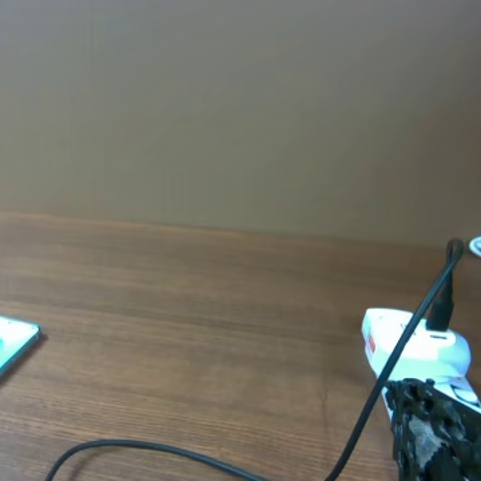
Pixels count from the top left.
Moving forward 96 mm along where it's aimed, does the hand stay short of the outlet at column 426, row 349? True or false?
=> true
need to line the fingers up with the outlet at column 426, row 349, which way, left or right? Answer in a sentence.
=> For the outlet at column 426, row 349, it's right.
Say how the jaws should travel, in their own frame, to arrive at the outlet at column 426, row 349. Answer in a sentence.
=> It's 178 mm right, 136 mm down and 186 mm forward in the gripper's frame.
